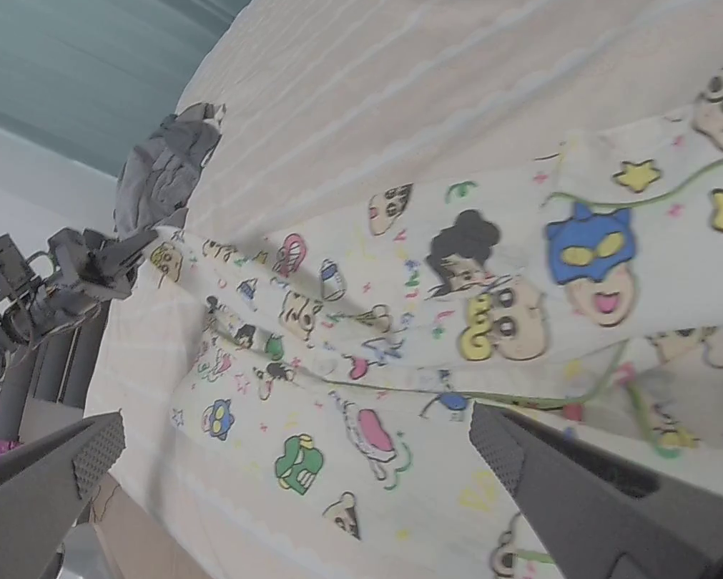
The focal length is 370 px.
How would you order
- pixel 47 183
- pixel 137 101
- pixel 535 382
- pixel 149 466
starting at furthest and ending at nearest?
pixel 47 183, pixel 137 101, pixel 149 466, pixel 535 382

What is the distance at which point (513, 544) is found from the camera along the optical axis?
0.518 ft

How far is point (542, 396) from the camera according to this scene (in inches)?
6.89

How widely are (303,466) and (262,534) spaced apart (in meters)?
0.080

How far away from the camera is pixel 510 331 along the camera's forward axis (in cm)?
16.4

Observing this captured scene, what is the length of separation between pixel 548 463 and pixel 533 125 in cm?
19.9

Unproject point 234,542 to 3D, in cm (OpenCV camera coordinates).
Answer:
(-10.3, 23.2, 29.2)

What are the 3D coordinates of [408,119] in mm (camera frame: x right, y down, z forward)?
(43, -139, 289)

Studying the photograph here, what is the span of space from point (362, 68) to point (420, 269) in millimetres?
255

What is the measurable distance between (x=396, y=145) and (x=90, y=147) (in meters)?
2.575

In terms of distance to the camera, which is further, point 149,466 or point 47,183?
point 47,183

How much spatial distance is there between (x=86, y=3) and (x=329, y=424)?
1.947 meters

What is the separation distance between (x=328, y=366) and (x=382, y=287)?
69 millimetres

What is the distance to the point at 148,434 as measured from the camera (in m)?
0.499

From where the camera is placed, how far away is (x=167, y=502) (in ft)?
1.303

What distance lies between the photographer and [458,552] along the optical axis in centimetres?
17.3

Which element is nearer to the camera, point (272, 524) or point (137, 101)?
point (272, 524)

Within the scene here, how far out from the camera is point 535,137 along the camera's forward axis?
203mm

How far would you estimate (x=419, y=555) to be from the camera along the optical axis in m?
0.186

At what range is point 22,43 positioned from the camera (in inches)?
43.84

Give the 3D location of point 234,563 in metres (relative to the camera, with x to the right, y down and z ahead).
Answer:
(-0.100, 0.249, 0.283)

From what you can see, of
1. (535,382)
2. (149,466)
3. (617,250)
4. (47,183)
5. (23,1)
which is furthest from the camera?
(47,183)
